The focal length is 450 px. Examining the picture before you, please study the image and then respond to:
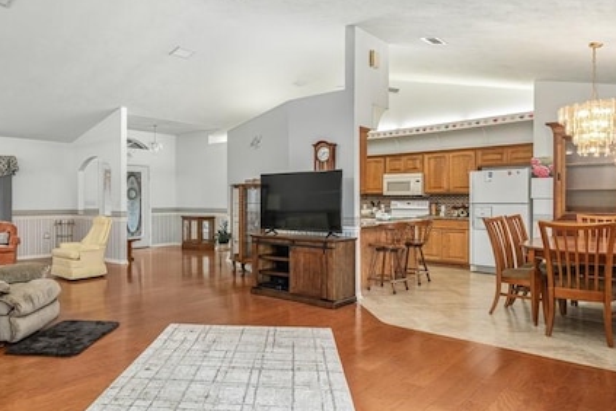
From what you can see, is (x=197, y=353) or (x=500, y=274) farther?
(x=500, y=274)

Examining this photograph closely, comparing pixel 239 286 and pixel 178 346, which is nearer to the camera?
pixel 178 346

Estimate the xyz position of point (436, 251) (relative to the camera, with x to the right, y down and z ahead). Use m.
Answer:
(2.23, 0.82, 8.28)

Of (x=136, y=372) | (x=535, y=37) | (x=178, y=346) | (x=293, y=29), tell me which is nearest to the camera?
(x=136, y=372)

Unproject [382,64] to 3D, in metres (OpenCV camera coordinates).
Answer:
(0.88, -1.73, 5.66)

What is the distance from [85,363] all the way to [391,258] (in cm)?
445

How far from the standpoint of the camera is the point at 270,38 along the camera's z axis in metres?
6.00

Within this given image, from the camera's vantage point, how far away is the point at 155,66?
6.57 m

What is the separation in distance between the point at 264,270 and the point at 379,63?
2.94 metres

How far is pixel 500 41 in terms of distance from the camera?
4.81 metres

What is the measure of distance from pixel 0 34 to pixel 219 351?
4.53 m

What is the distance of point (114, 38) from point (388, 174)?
5.55m

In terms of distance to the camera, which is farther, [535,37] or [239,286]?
[239,286]

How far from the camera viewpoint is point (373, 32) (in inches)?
206

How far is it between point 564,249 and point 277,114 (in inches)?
184

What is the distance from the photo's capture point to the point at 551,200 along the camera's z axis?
264 inches

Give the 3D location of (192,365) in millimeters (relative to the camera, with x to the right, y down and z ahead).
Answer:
(-831, 1144, 3105)

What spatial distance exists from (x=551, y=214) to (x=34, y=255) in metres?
9.23

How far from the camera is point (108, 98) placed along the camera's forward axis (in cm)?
721

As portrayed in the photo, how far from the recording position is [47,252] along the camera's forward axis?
8.81 m

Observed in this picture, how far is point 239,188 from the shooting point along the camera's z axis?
23.7 ft

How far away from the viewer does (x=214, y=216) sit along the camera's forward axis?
10242 mm

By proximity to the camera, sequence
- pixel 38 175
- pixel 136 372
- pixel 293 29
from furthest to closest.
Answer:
1. pixel 38 175
2. pixel 293 29
3. pixel 136 372
